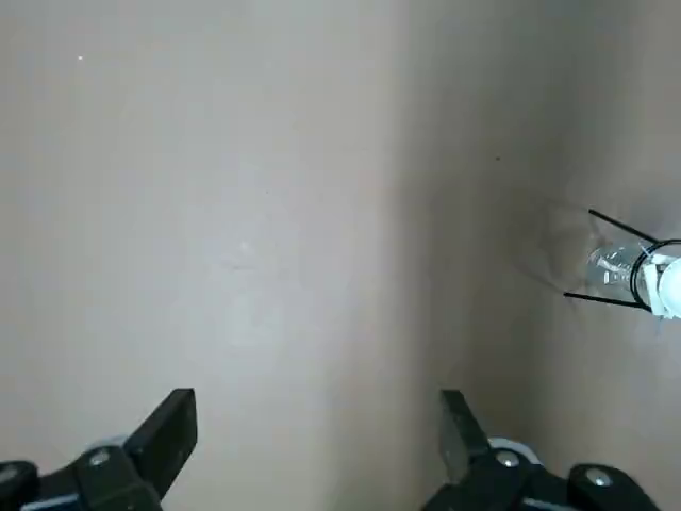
Point (x=216, y=408) is at a depth of 59.9 centimeters.
Point (x=236, y=418) is at a depth of 60.2 centimeters.
Point (x=189, y=328) is at a depth of 57.7 centimeters.
Point (x=385, y=79) is at a depth of 51.5 centimeters.
Point (x=338, y=308) is at a depth of 57.0 centimeters.
Point (x=524, y=235) is at a depth of 55.0 centimeters.
From where the picture was taken, point (x=532, y=23) is about 50.2 centimeters away.
